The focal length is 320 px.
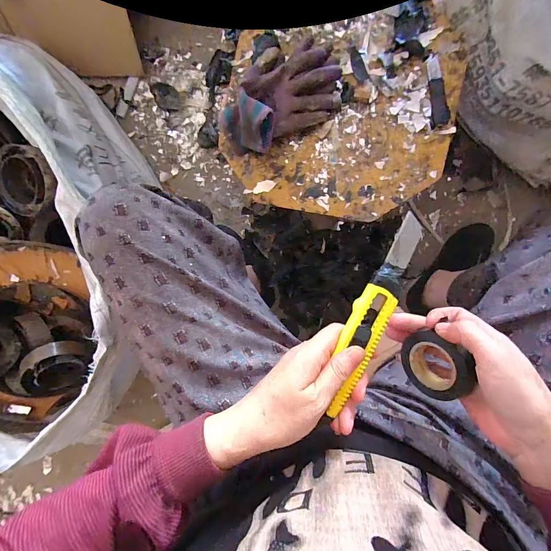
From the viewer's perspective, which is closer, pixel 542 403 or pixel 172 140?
pixel 542 403

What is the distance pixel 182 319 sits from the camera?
1.188ft

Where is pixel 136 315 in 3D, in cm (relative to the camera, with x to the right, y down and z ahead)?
(-15.6, 4.5, 35.8)

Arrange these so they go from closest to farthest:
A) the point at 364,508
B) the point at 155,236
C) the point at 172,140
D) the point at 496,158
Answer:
the point at 364,508
the point at 155,236
the point at 496,158
the point at 172,140

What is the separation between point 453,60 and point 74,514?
2.249 ft

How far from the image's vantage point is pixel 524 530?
0.30 m

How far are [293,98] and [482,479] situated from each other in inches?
20.73

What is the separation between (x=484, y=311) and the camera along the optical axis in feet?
1.34

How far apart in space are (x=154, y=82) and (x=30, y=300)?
2.052ft

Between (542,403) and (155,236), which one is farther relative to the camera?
(155,236)

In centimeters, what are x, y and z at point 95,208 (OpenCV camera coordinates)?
(-20.2, -7.5, 35.5)

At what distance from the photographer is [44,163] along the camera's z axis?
0.52 metres

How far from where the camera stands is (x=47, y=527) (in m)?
0.22

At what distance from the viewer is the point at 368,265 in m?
0.74

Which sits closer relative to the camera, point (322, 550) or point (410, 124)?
point (322, 550)

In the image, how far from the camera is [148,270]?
355 millimetres

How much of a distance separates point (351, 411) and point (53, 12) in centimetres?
118.8

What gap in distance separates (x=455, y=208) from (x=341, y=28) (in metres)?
0.45

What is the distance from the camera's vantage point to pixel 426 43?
0.48 metres

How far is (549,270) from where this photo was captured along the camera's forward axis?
0.34 m

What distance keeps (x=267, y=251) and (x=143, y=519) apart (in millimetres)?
629

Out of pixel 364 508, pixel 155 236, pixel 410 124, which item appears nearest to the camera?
pixel 364 508

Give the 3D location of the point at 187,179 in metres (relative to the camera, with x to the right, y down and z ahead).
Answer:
(-0.236, -0.257, 0.848)
